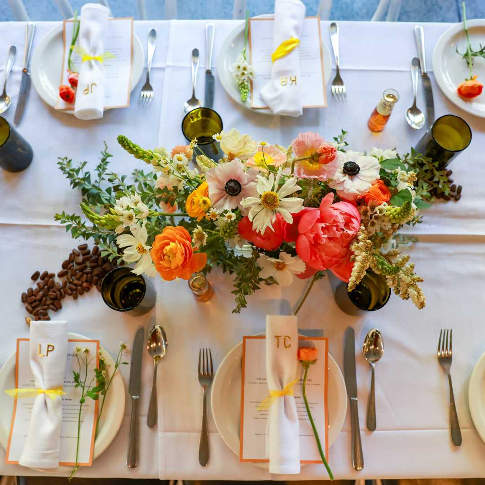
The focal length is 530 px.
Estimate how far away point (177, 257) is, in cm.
65.8
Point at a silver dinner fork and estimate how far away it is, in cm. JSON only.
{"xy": [447, 365], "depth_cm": 92.4}
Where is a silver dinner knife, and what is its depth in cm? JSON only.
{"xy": [353, 396], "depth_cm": 89.9}
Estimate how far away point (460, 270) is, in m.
0.974
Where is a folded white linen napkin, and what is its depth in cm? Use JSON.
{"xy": [283, 404], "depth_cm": 84.7}
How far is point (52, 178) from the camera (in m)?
1.033
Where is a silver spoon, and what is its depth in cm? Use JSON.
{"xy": [373, 357], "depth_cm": 92.0}
